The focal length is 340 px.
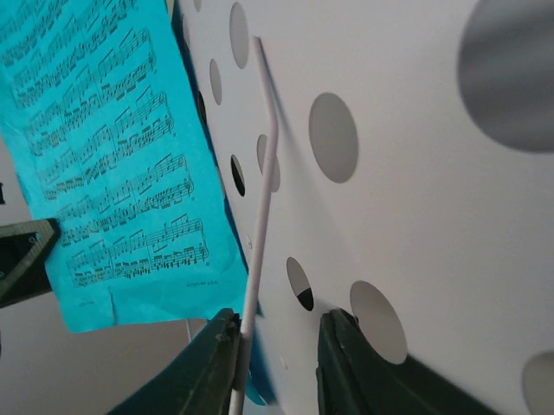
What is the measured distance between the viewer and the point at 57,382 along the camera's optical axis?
698 mm

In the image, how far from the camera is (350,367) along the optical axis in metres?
0.065

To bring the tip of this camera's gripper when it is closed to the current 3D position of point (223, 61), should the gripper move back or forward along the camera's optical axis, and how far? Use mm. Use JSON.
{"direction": "forward", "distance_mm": 38}

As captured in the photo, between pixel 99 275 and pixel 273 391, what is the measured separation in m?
0.158

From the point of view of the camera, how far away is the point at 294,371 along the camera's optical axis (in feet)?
0.516

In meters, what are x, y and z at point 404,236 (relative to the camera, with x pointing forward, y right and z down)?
(0.061, 0.023, 0.006)

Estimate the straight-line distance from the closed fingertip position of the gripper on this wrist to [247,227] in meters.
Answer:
0.077

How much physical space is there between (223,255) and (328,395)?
0.119 metres

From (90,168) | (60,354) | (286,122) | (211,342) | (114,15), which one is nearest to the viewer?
(211,342)

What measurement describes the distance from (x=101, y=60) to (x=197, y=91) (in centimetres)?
7.3

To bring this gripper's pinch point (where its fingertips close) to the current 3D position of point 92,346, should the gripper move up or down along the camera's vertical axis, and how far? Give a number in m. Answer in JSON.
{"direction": "down", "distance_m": 0.277}

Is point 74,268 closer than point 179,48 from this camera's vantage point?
No

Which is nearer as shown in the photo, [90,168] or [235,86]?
[235,86]

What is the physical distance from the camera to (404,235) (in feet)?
0.199

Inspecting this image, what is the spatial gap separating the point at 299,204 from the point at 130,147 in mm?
158

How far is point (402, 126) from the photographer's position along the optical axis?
0.055 metres

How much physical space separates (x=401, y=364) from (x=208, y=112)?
14.8 cm

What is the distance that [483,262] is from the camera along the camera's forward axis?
0.047m

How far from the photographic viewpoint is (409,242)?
6.0 centimetres

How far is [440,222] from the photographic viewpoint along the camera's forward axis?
0.052 m

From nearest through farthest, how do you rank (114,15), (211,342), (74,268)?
(211,342) → (114,15) → (74,268)

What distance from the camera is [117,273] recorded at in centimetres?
25.0

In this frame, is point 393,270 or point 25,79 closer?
point 393,270

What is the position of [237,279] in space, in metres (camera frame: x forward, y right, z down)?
(0.193, -0.022, 0.042)

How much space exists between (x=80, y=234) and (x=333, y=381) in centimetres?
25.1

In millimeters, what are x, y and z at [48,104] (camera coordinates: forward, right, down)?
(248, -169, -75)

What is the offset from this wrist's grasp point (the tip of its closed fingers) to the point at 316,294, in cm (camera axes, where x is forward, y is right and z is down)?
(1.2, 1.1, -0.5)
